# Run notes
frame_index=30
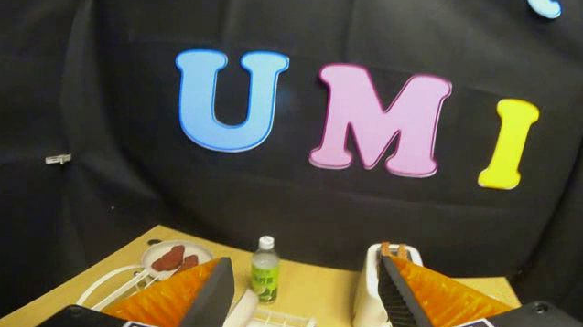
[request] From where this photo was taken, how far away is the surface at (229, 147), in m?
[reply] approx. 0.812 m
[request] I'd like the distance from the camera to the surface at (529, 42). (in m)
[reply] approx. 0.595 m
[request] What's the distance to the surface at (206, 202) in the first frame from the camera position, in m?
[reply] approx. 0.873 m
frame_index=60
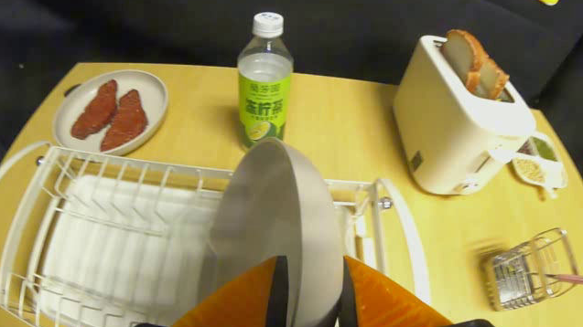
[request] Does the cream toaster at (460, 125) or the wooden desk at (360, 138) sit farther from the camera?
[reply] the wooden desk
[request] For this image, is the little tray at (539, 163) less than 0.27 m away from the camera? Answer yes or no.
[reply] no
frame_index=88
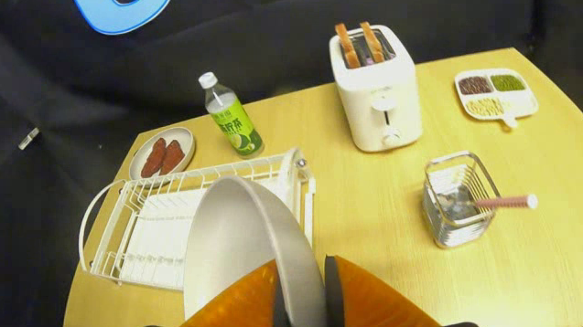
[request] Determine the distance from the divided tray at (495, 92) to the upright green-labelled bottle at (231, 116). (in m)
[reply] approx. 0.500 m
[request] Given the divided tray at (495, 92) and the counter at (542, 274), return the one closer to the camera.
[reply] the counter
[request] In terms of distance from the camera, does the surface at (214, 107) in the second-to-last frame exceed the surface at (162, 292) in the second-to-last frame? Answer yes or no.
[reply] yes
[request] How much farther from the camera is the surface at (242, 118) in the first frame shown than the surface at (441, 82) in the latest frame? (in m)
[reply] 0.230 m
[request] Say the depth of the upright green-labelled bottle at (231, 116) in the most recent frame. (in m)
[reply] approx. 0.524 m
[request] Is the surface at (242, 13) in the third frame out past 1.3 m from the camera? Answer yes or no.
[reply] no
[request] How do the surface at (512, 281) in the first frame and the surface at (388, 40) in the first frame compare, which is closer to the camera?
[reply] the surface at (388, 40) in the first frame
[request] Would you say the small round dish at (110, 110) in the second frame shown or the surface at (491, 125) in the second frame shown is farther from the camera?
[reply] the small round dish at (110, 110) in the second frame shown
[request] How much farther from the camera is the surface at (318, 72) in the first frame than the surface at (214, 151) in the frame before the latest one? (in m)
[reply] 0.331 m
